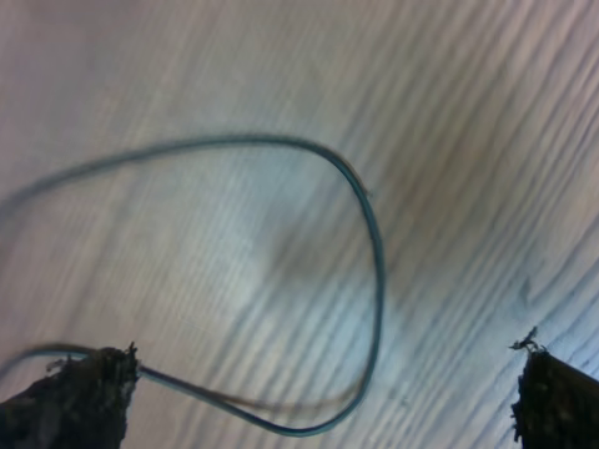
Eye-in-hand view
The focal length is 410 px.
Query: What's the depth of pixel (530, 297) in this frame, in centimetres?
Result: The distance from the camera to pixel (530, 297) is 19.1 cm.
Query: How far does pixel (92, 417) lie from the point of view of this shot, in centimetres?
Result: Along the camera's viewing axis, pixel (92, 417) is 8.2 cm out.
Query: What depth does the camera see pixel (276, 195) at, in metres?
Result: From the lens, pixel (276, 195) is about 0.208 m away.
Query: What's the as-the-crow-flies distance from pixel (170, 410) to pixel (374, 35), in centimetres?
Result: The direct distance between pixel (170, 410) and pixel (374, 35) works out to 22.6 cm.
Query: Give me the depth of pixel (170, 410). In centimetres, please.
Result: Along the camera's viewing axis, pixel (170, 410) is 23.1 cm out.
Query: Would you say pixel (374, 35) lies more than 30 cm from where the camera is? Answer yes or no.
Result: No.
